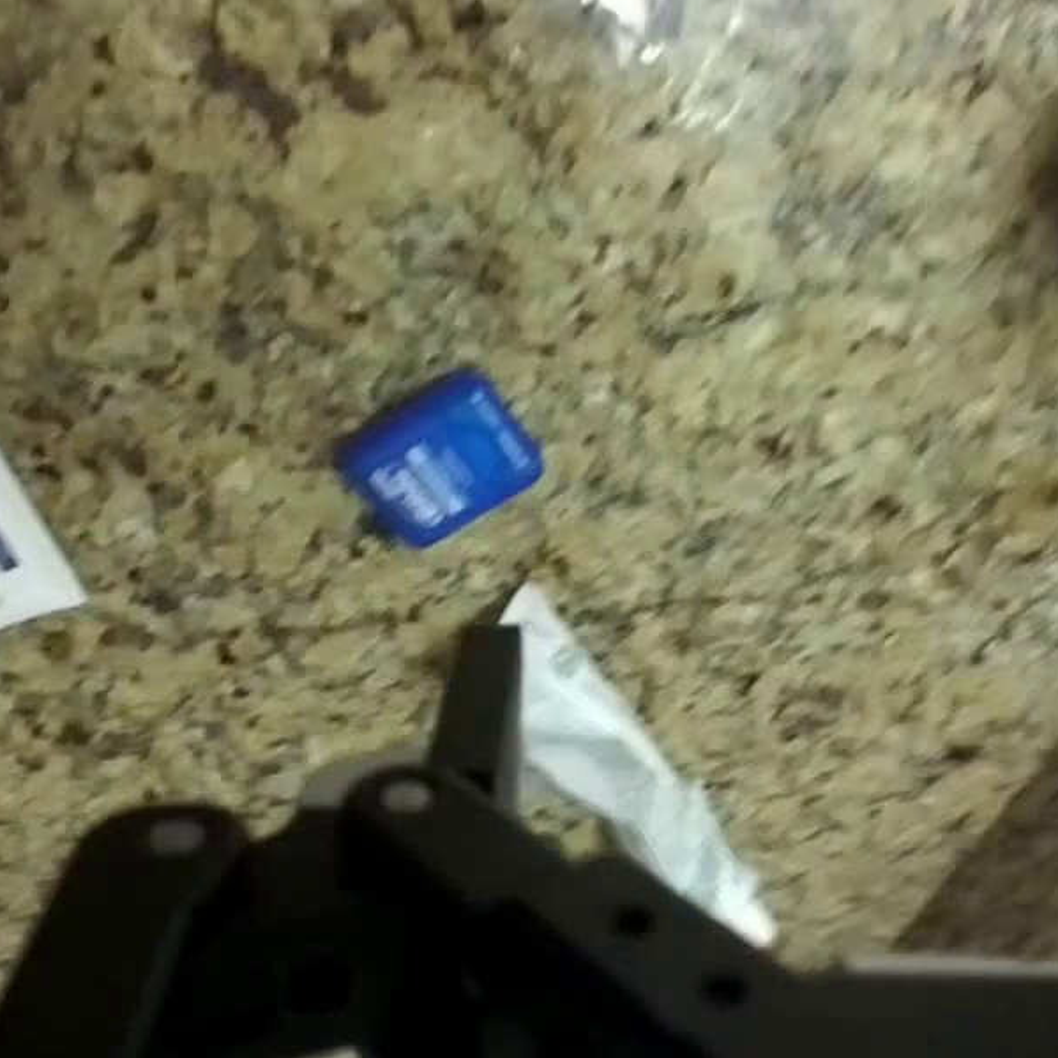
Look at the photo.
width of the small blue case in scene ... 52 millimetres
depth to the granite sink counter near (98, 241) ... 350 millimetres
